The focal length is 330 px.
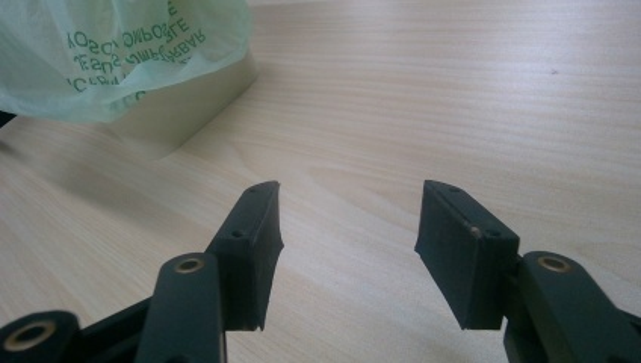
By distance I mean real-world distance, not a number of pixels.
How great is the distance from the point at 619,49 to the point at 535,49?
42 mm

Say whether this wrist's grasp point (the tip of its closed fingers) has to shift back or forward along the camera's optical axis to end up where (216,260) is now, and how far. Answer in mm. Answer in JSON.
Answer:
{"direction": "back", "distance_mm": 43}

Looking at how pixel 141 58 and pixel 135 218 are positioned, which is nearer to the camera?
pixel 141 58

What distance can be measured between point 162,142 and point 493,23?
283mm

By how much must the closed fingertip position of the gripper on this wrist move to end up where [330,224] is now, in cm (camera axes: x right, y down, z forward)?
(-0.3, 1.5, 7.3)

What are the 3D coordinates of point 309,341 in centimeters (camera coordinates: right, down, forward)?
(-0.5, 7.2, 15.0)

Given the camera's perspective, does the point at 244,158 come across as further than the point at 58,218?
No

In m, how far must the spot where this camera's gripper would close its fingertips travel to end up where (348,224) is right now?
0.071

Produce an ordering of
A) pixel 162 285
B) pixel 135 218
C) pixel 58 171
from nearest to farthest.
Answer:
pixel 162 285, pixel 135 218, pixel 58 171

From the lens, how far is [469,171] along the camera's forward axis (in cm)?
17.8

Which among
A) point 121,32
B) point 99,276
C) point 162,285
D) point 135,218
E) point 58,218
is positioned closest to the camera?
point 162,285

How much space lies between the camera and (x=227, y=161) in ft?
0.833

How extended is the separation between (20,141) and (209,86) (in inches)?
12.64

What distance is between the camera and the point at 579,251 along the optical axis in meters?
0.137

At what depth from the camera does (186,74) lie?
215 mm

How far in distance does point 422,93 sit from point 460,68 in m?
0.033

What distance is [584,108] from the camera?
17.9 centimetres

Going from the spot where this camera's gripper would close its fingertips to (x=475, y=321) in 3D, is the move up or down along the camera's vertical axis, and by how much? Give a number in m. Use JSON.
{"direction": "down", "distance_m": 0.025}

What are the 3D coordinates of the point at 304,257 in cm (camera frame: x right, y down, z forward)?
(-0.8, 4.0, 17.8)

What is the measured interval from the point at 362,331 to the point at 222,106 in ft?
0.765

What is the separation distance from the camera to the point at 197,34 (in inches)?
9.64

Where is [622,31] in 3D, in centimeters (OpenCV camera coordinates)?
(19.0, -9.5, 20.5)

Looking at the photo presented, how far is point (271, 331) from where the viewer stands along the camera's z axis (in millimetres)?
158

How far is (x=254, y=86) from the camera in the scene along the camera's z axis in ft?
1.015

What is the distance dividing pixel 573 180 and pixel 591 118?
0.044 meters

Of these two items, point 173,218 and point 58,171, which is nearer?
point 173,218

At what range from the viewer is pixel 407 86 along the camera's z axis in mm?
238
